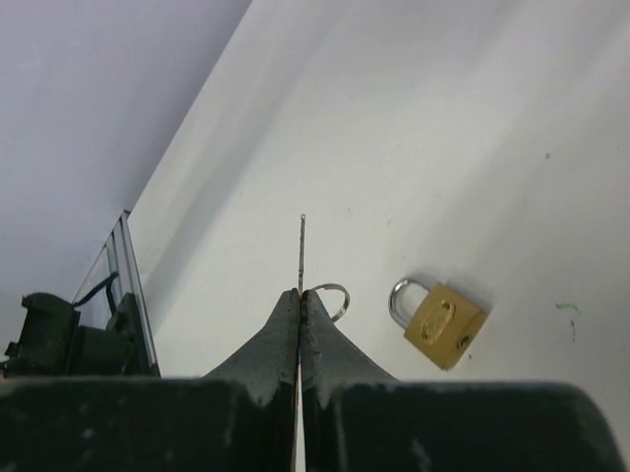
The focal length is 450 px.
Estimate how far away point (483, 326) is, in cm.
22.9
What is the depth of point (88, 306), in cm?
72.6
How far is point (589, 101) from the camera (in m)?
0.23
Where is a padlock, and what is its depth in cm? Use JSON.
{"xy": [442, 329], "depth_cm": 23.2}
